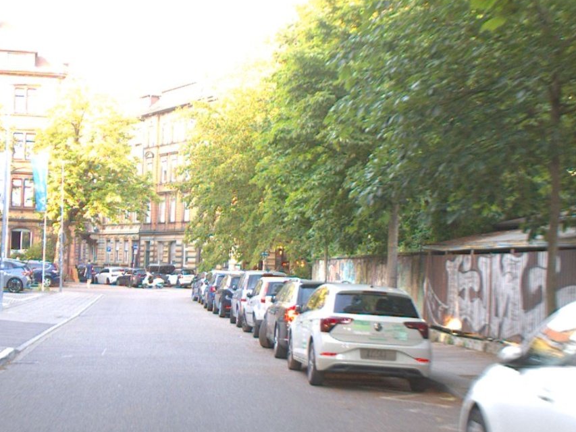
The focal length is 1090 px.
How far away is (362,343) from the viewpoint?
1521cm

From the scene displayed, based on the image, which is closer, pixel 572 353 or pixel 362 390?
pixel 572 353

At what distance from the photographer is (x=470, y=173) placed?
16023mm

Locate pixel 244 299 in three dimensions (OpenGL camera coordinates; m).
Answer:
(-1.24, -2.29, -31.31)

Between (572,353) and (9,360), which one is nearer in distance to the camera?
(572,353)

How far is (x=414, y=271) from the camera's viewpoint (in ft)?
102

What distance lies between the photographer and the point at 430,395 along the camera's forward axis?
14554 millimetres

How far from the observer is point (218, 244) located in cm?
5033

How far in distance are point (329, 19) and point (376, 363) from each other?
1109cm

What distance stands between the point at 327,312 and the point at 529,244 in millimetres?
7119

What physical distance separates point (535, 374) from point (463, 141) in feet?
29.1

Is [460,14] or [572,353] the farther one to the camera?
[460,14]

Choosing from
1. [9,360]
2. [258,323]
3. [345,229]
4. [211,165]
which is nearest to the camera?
[9,360]

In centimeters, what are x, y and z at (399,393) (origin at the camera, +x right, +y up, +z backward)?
(147, -225, -1466)

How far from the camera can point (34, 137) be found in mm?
73385

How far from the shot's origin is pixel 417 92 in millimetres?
14613

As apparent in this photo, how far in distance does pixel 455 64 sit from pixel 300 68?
9.29 m

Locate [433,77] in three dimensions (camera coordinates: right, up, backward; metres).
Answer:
(1.89, 1.74, -14.77)

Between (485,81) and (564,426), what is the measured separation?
11465 millimetres

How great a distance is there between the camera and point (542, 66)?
15.4 metres

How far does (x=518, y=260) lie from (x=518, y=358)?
541 inches

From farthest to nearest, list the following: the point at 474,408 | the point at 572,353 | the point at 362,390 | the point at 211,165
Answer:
the point at 211,165
the point at 362,390
the point at 474,408
the point at 572,353

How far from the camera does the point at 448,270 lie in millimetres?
25628
